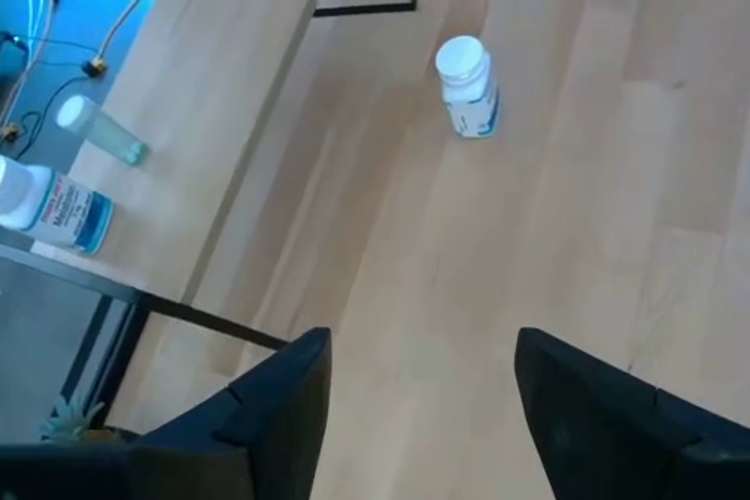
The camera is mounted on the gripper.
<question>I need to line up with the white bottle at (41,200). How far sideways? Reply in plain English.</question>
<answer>Around 25.2 cm left.</answer>
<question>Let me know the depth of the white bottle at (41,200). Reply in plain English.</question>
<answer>34.1 cm.</answer>
